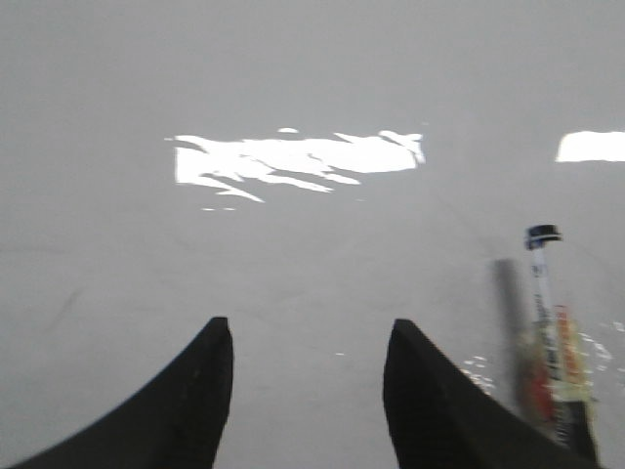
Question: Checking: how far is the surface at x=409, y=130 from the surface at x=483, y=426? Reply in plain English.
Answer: Measured in 3D, the distance from the surface at x=409, y=130 to the surface at x=483, y=426 is 20.8 centimetres.

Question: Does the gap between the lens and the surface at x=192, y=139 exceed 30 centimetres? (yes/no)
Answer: no

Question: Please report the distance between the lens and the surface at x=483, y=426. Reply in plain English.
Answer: Relative to the camera, the surface at x=483, y=426 sits at a depth of 7.2 centimetres.

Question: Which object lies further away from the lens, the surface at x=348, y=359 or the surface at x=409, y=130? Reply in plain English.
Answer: Given the surface at x=348, y=359 and the surface at x=409, y=130, the farther one from the lens is the surface at x=409, y=130.

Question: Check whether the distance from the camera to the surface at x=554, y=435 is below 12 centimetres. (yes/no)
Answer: no

